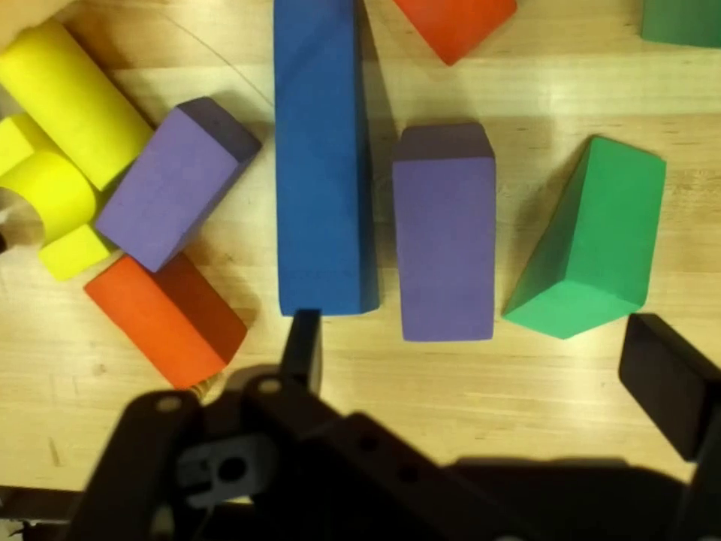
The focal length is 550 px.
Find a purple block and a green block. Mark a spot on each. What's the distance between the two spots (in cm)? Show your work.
Purple block: at (444, 160), depth ≈ 19.4 cm
Green block: at (584, 282), depth ≈ 23.0 cm
Gap in the image plane ≈ 7.7 cm
Depth gap = 23.0 − 19.4 = 3.6 cm
Distance = √(gap in the image plane² + depth gap²) = √(7.7² + 3.6²) = 8.5 cm
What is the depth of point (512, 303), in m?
0.287
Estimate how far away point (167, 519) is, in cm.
8.3
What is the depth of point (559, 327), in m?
0.285
